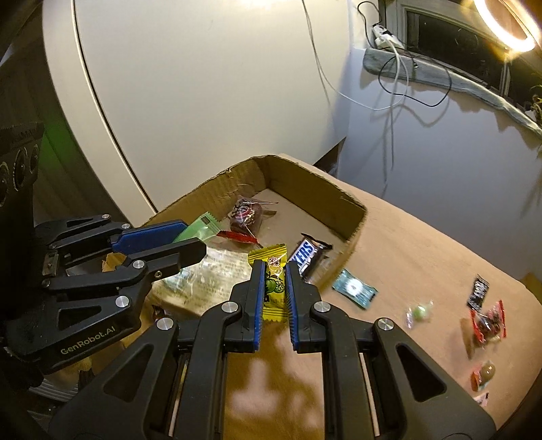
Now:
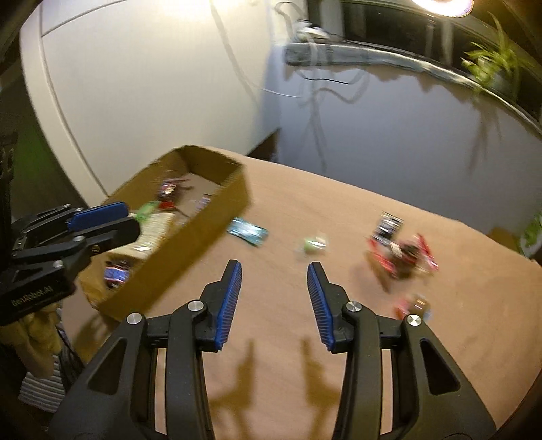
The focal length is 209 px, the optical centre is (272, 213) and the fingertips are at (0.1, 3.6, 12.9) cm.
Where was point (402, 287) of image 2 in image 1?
[478, 354]
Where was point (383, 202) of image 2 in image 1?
[472, 259]
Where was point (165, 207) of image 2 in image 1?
[244, 237]
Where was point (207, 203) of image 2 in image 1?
[324, 257]
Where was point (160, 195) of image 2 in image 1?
[237, 223]
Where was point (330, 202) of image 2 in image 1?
[433, 258]
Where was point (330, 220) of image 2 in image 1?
[431, 279]
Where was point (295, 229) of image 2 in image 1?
[401, 289]
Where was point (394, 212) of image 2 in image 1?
[480, 272]
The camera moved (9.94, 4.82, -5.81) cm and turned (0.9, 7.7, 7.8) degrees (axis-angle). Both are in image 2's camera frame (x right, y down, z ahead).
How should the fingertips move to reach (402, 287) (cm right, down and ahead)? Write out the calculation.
Match in image 1: (478, 354)
Lens distortion: too large to triangulate
Estimated depth: about 18.6 cm
Right of the camera: about 14.2 cm
Down from the camera: about 8.2 cm
From the fingertips = (right, down, depth) - fingertips = (14.2, 8.2, 18.6) - (0.1, 3.6, 12.9) = (14.1, 4.6, 5.7) cm
Between the fingers? no
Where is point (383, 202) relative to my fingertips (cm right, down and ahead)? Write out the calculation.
Match in image 1: (472, 259)
Lens distortion: too large to triangulate
Estimated depth: about 27.0 cm
Right of the camera: about 16.1 cm
Down from the camera: about -1.6 cm
From the fingertips = (right, down, depth) - fingertips = (16.1, -1.6, 27.0) - (0.1, 3.6, 12.9) = (16.0, -5.2, 14.1) cm
Between the fingers? no
